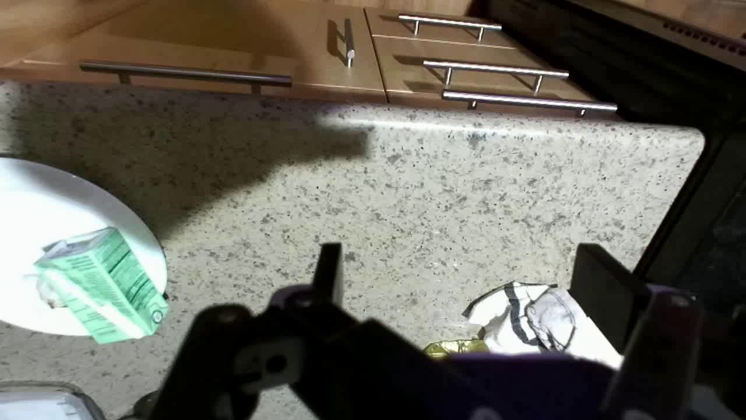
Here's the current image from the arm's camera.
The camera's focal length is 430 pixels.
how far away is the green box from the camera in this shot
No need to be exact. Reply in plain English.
The depth at the green box is 40 cm.

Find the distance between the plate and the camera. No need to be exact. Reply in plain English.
Looking through the camera, the plate is about 40 cm away.

